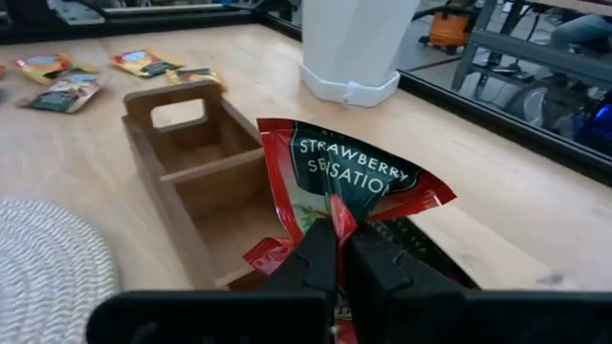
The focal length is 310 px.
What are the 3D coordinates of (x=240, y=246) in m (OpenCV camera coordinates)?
(-0.042, 0.046, 0.195)

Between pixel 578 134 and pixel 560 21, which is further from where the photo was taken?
pixel 560 21

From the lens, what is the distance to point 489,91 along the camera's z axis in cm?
249.4

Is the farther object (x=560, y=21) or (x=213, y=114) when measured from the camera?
(x=560, y=21)

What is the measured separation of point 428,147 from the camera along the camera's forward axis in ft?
1.048

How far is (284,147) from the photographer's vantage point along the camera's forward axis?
0.110 metres

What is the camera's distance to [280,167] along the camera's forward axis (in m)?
0.110

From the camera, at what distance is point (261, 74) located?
0.428 metres

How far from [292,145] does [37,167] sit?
23.9 cm

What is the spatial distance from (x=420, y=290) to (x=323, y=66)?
13.15 inches

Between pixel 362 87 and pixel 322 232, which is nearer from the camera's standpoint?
pixel 322 232

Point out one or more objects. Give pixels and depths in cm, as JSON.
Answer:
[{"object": "red tea sachet", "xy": [341, 187], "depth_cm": 10.0}]

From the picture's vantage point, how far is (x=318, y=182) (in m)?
0.105

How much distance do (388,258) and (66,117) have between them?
1.128 ft

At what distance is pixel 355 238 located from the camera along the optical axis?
85mm

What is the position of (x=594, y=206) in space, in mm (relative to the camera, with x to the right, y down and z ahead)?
(252, 30, 269)

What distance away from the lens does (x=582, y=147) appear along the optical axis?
0.308 meters

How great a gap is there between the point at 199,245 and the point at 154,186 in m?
0.060
